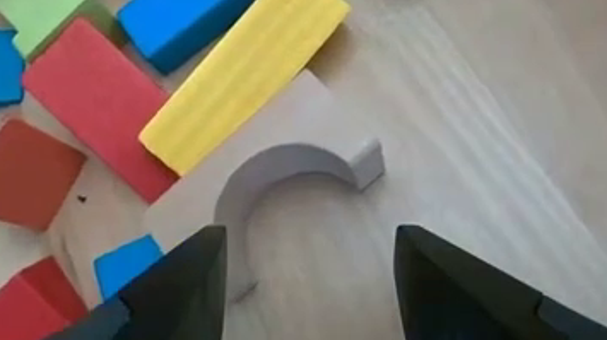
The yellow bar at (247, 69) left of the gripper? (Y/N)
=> Y
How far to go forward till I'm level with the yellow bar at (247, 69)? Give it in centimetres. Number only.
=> 6.5
